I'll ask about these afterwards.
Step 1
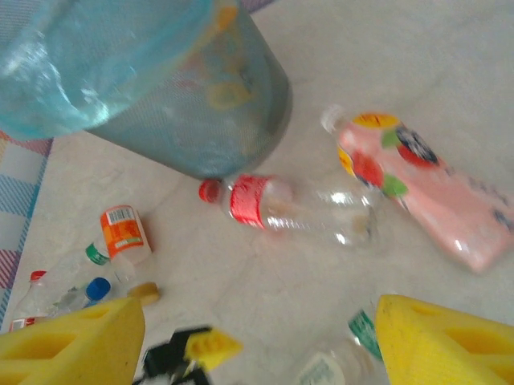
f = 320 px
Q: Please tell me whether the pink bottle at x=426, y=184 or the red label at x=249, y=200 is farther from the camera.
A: The red label is deeper.
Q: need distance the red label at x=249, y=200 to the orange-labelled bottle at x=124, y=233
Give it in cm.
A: roughly 21.6 centimetres
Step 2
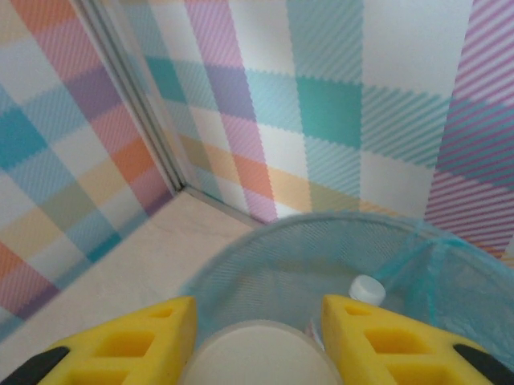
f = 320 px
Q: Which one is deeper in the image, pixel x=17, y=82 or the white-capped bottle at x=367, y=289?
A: Pixel x=17, y=82 is further away.
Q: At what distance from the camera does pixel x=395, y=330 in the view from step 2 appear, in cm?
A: 7.0 centimetres.
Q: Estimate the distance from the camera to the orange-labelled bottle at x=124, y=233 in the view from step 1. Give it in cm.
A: Approximately 45.6 centimetres.
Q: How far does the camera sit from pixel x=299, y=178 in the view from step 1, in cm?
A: About 39.1 centimetres from the camera.
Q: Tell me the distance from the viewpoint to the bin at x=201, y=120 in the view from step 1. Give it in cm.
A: It's 33.0 centimetres away.
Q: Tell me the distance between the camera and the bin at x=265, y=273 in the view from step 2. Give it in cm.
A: About 32.0 centimetres.
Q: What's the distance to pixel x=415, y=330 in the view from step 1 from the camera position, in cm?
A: Around 7.2 centimetres.
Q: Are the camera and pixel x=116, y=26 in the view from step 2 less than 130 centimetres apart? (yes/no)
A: yes
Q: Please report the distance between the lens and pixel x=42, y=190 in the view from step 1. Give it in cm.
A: Pixel x=42, y=190 in the view from step 1 sits about 76.0 centimetres away.
